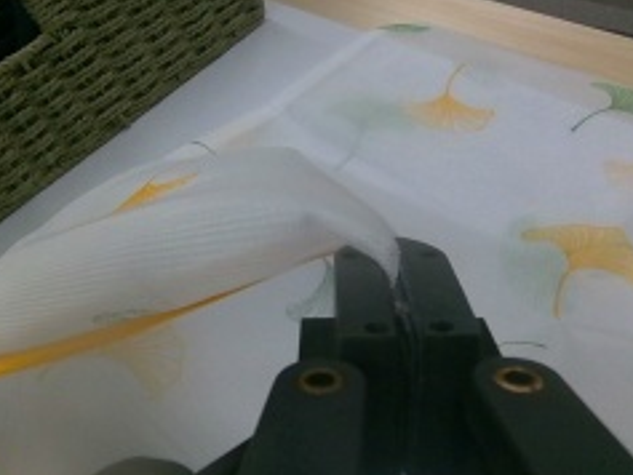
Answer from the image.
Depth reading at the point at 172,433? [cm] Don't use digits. Twenty-four centimetres
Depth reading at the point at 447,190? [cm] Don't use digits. Twenty-nine centimetres
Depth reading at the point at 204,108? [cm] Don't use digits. Thirty-seven centimetres
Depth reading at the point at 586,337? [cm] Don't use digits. Twenty-three centimetres
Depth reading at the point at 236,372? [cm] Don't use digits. Twenty-five centimetres
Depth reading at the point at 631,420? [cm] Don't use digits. Twenty-one centimetres
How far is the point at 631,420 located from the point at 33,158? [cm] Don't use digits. Thirty-three centimetres
